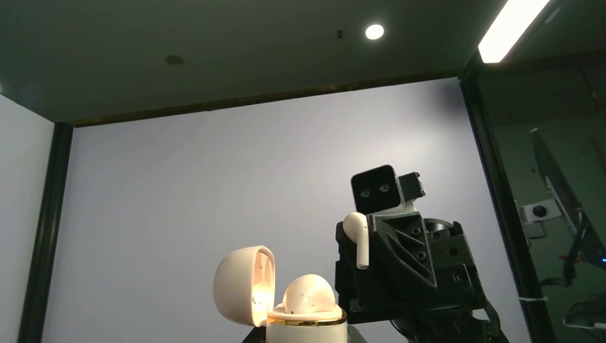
Input: Does pixel (x=494, y=267) appear closer to the camera than pixel (x=209, y=63) in this picture? Return a boolean.
Output: true
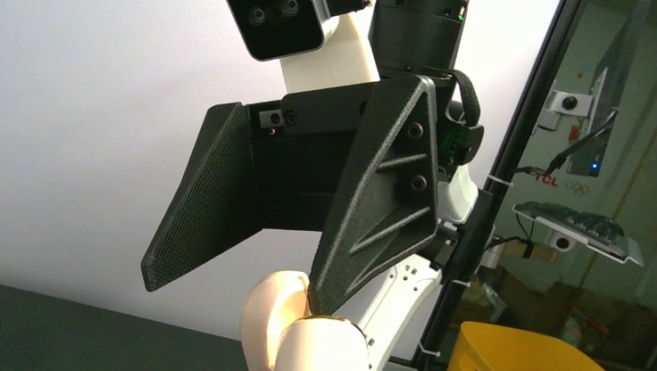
Input: Does pixel (x=280, y=29) appear closer to the camera than pixel (x=499, y=179) in this picture? Return a boolean.
Output: true
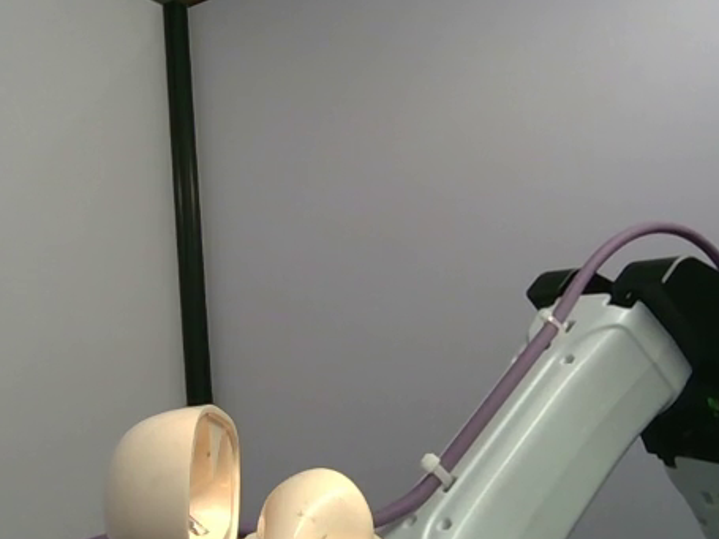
Input: Does pixel (x=5, y=508) appear closer to the camera than pixel (x=318, y=30) in this picture? Return a boolean.
Output: true
